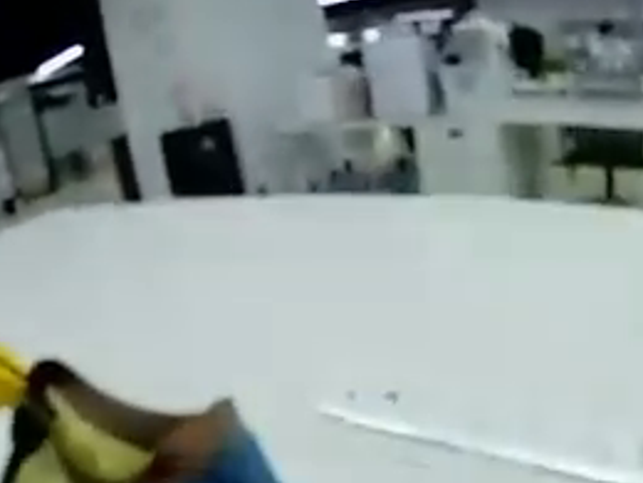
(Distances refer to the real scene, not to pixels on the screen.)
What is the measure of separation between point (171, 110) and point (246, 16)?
28.10 inches

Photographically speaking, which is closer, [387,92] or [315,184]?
[387,92]

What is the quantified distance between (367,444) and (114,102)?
331.3 centimetres

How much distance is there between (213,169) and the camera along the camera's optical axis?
263.8 centimetres

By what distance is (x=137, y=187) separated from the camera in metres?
3.38

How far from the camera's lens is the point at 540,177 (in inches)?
107.24

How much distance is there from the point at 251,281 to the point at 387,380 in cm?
31.2

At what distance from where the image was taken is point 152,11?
2.80 m

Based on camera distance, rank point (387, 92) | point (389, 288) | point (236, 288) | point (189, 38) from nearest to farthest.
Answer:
point (389, 288)
point (236, 288)
point (387, 92)
point (189, 38)

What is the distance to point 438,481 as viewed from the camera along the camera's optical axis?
0.971 ft

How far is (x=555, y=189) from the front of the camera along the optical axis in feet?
10.40

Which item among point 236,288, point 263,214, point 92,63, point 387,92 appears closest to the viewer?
point 236,288

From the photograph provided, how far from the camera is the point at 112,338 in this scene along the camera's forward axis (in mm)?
580

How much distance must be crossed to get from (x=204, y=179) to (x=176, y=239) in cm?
175.6

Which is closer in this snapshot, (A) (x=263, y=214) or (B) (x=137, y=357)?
(B) (x=137, y=357)

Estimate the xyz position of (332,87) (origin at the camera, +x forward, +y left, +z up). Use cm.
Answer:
(252.5, -6.0, 77.0)

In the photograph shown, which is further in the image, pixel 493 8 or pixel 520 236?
pixel 493 8

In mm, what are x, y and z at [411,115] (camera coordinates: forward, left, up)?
(2349, -420, 592)

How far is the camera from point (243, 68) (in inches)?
112.94

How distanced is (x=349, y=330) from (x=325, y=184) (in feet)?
8.53

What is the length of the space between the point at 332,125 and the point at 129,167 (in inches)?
63.34

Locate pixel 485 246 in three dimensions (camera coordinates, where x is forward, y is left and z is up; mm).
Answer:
(678, -222, -3)

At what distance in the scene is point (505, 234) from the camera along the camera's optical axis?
0.72 meters
